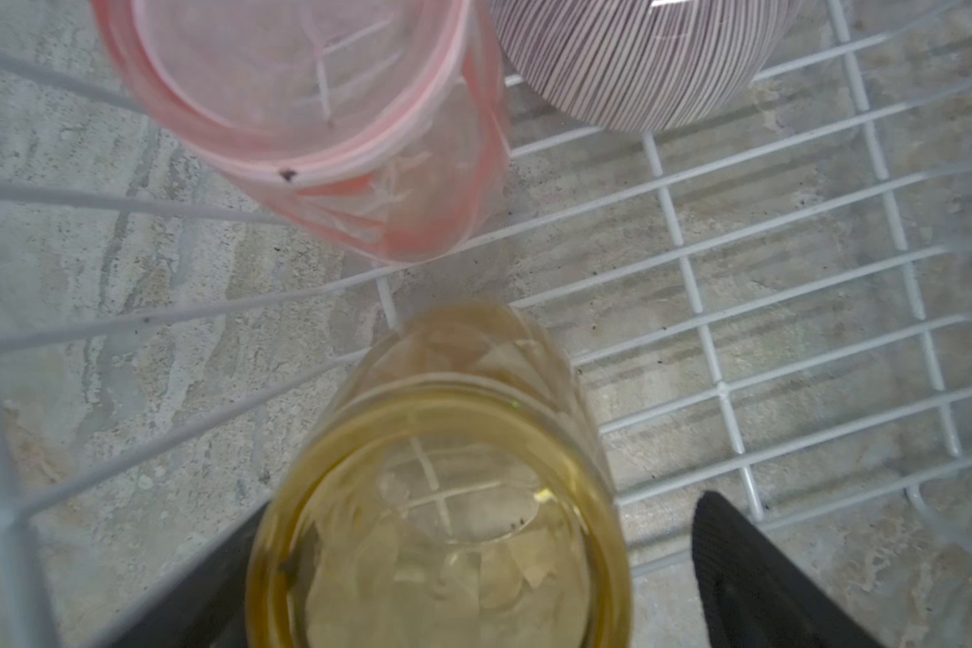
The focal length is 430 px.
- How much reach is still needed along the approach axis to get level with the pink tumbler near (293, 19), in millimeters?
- around 23 mm
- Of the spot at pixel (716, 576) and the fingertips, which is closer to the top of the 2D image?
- the fingertips
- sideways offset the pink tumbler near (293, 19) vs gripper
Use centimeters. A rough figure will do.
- 3 cm left
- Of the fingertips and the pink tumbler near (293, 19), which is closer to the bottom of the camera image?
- the fingertips
